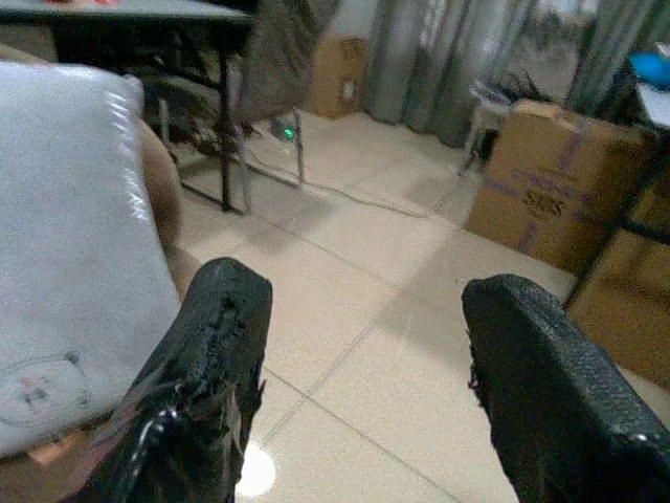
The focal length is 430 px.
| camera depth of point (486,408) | 9.2 centimeters |
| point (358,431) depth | 97.3 centimeters |
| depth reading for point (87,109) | 43.1 centimeters |
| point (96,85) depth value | 44.5 centimeters |
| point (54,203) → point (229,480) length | 42.5 centimeters |
